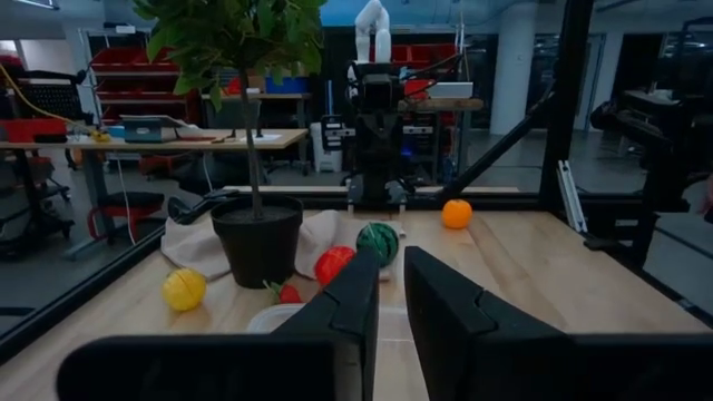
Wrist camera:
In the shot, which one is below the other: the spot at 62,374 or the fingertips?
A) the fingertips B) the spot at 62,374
B) the spot at 62,374
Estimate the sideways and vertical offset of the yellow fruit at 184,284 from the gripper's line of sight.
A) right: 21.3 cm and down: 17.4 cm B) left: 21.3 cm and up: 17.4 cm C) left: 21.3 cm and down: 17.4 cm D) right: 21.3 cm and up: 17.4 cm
C) left: 21.3 cm and down: 17.4 cm
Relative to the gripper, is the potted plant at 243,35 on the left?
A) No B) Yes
B) Yes
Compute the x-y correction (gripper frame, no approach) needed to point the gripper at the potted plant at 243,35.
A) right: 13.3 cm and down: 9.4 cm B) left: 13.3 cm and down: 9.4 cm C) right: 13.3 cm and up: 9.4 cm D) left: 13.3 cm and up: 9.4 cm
D) left: 13.3 cm and up: 9.4 cm
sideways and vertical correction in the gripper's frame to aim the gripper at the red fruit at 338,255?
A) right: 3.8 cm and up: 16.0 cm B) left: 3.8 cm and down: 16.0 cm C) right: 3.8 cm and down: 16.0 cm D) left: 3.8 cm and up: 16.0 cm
B) left: 3.8 cm and down: 16.0 cm
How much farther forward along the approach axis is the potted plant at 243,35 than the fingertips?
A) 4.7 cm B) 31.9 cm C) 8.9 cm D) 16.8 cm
B) 31.9 cm
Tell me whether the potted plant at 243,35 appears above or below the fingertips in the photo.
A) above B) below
A) above
